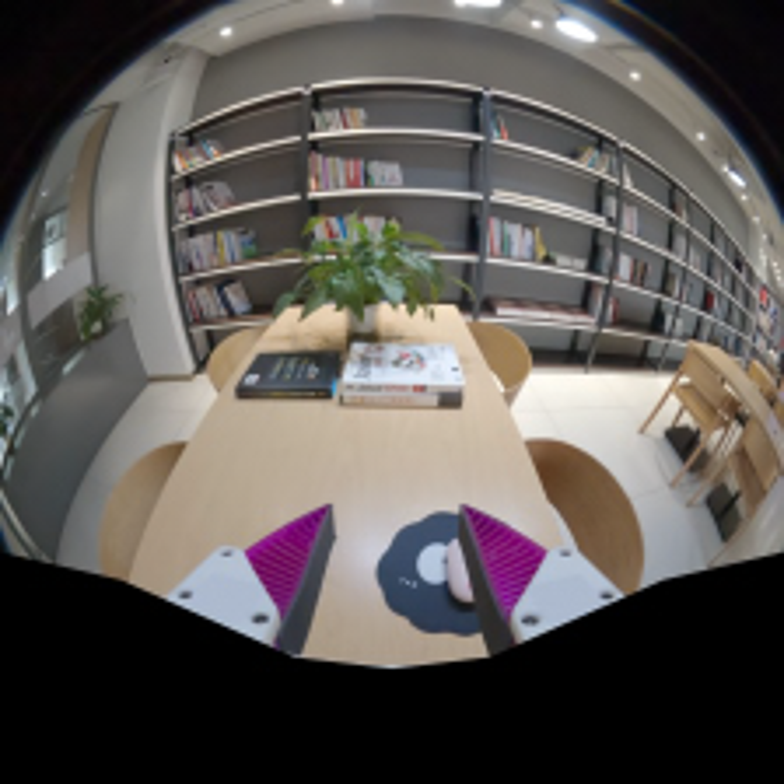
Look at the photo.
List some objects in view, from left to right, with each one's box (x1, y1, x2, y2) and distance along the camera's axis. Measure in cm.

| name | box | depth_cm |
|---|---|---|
| wooden table | [130, 304, 564, 665] | 51.0 |
| wooden chair | [206, 326, 266, 392] | 101.3 |
| white book | [224, 280, 252, 315] | 203.2 |
| black book | [234, 350, 340, 399] | 72.0 |
| white book | [340, 343, 466, 396] | 69.1 |
| white book | [340, 392, 441, 410] | 66.1 |
| dark gray mouse pad | [378, 511, 480, 637] | 35.8 |
| pink computer mouse | [444, 539, 472, 602] | 34.5 |
| wooden chair | [469, 322, 532, 406] | 103.9 |
| wooden chair | [525, 441, 644, 595] | 53.5 |

